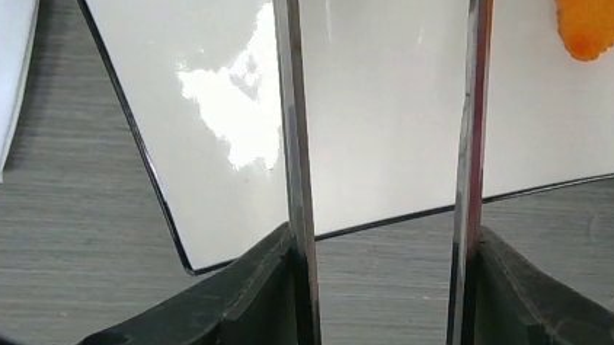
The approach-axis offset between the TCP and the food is 8.8 cm.
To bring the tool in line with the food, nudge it right.
